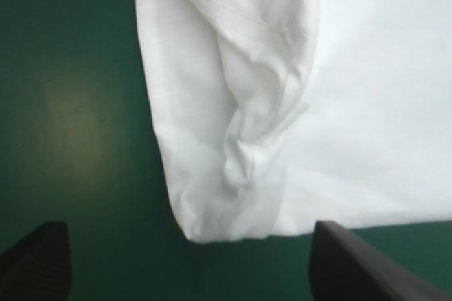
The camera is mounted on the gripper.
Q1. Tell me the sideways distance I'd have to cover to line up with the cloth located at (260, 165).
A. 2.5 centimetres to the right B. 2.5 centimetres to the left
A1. A.

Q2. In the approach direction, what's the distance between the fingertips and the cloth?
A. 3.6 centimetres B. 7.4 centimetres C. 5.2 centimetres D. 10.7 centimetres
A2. A.

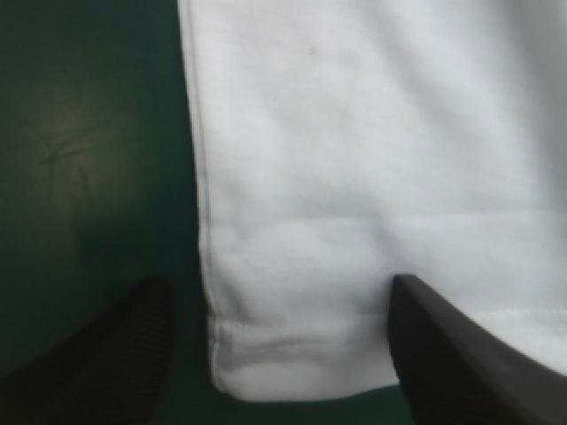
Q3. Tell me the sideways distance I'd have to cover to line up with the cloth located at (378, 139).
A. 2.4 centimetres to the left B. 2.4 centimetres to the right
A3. B.

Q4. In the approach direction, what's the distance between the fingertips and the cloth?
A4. 0.8 centimetres.

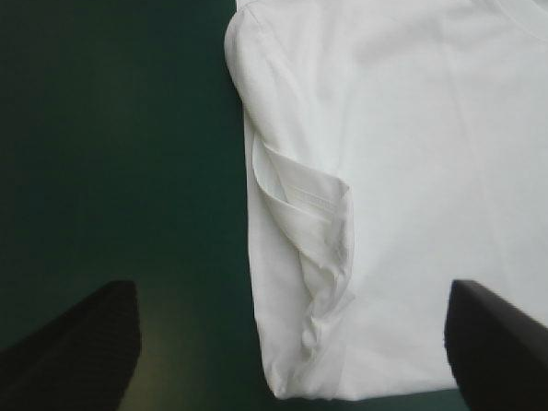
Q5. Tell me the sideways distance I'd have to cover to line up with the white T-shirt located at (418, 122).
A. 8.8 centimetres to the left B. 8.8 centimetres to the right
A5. B.

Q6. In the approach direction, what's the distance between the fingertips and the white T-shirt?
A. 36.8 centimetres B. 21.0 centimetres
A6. B.

